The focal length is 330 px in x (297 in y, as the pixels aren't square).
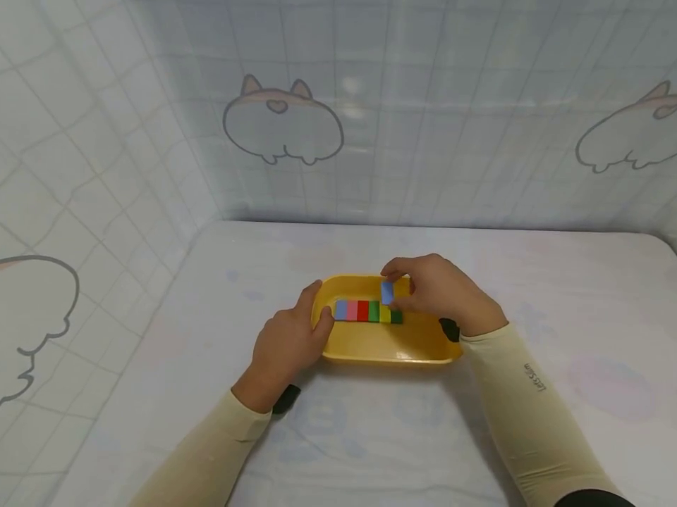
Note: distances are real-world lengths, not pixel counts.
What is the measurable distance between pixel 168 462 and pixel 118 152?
442 mm

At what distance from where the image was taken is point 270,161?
2.061ft

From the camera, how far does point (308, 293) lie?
51.6 centimetres

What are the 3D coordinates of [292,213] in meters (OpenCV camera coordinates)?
(-0.101, -0.098, 0.736)

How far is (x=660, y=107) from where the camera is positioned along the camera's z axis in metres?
0.48

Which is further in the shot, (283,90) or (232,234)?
(232,234)

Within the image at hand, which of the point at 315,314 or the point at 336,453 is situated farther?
the point at 315,314

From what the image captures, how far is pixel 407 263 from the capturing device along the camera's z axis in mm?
478

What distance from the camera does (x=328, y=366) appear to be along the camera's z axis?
519 millimetres

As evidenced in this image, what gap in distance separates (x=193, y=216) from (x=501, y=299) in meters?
0.65

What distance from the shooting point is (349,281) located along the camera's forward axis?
593 mm

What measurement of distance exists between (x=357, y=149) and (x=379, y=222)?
20.2 cm

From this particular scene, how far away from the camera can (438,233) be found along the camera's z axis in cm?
69.5

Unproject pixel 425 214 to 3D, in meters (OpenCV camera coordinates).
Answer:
(0.187, -0.092, 0.694)

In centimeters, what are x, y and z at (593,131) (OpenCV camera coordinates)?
(42.0, -22.3, 51.5)

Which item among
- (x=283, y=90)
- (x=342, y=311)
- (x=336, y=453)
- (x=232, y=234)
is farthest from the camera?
(x=232, y=234)

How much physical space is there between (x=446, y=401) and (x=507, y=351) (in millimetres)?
152

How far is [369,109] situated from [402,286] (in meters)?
0.32

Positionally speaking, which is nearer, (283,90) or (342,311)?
(283,90)

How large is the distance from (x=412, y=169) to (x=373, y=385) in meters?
0.42

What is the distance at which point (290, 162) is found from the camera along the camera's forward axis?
2.045ft

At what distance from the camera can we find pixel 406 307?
481 millimetres

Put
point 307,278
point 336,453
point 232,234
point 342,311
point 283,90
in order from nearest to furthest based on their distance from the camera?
point 336,453, point 283,90, point 342,311, point 307,278, point 232,234
